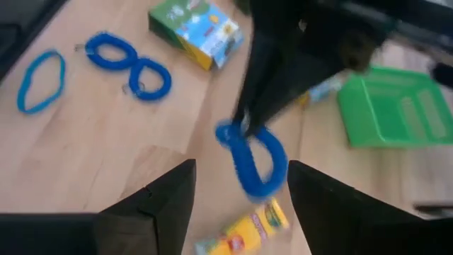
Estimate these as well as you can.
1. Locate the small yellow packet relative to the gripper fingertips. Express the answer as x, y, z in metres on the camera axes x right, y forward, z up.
(0.006, 0.111, -0.086)
